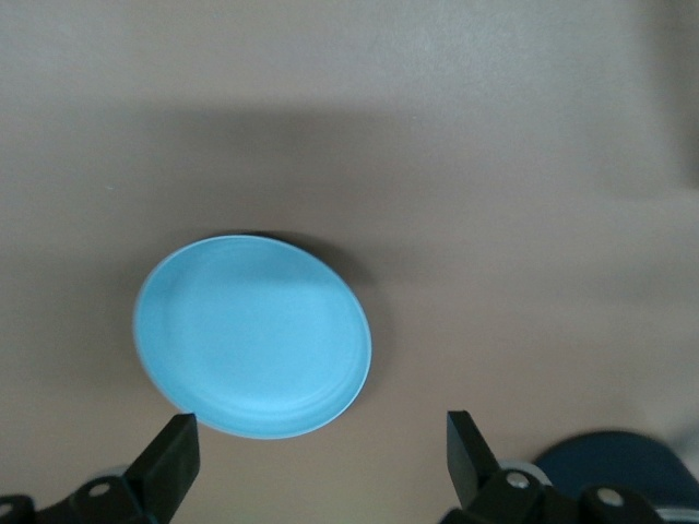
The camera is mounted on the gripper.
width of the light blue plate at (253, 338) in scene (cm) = 20.6
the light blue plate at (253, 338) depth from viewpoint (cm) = 37.9
